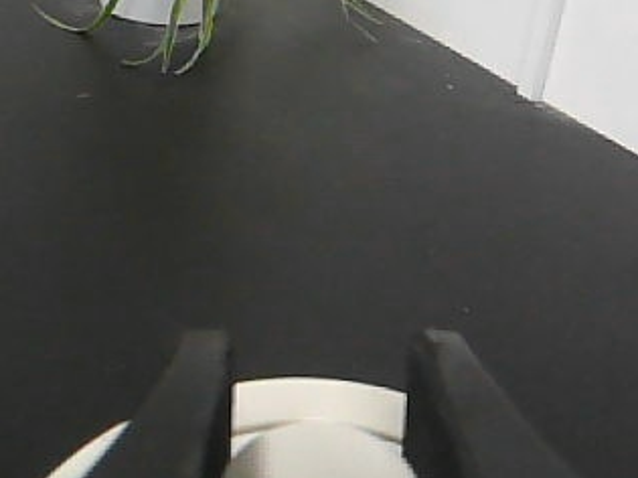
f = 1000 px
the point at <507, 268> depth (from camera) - 75 cm
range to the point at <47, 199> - 75 cm
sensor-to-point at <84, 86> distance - 96 cm
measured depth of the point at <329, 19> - 127 cm
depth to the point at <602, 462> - 57 cm
